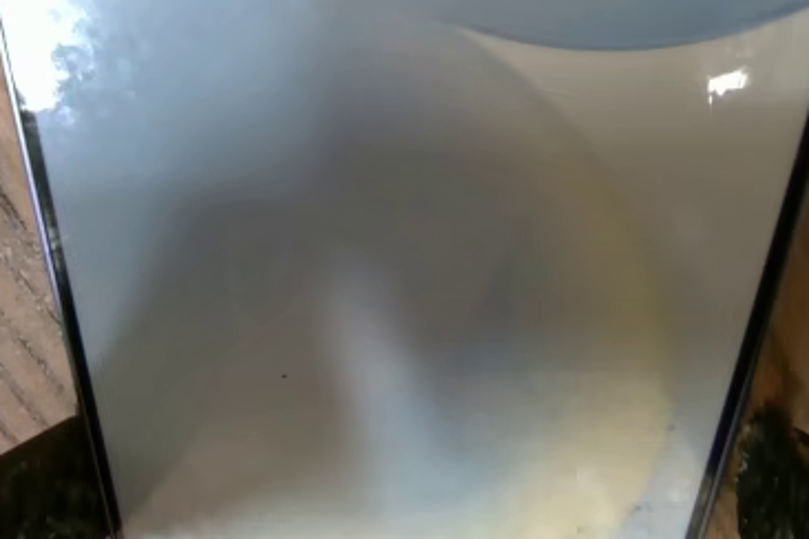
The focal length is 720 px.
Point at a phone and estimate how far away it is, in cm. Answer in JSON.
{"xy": [423, 45], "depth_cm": 7.1}
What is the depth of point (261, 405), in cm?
9.0
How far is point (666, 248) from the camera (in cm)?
8.2
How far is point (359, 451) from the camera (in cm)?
9.3
